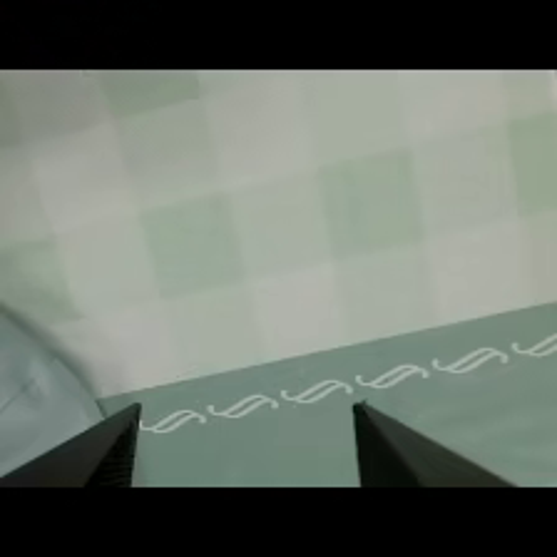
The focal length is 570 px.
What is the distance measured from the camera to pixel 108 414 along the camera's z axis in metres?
0.286

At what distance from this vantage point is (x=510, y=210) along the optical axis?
250 millimetres

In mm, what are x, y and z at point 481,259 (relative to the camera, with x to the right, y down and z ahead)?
(106, -22, 253)

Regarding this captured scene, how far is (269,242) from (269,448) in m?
0.101

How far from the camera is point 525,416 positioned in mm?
260

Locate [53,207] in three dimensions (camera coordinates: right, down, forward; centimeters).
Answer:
(-8.9, -4.8, 26.9)

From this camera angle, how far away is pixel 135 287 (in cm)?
27.3

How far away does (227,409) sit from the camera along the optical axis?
279 mm

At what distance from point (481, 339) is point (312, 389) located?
0.265 feet

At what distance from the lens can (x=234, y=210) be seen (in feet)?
0.845

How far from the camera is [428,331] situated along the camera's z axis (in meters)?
0.262

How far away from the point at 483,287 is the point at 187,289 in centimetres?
13.4

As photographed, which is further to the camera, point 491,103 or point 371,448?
point 491,103

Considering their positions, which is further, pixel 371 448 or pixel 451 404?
pixel 451 404

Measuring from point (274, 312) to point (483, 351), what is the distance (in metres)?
0.097

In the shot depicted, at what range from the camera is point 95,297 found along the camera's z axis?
10.87 inches

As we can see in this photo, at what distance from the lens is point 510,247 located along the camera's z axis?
0.253 meters

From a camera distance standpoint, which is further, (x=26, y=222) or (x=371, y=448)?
(x=26, y=222)

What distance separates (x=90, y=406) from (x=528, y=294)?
0.702ft

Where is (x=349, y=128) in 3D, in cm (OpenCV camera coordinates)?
(4.6, -7.8, 24.5)

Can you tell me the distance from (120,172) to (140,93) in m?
0.036
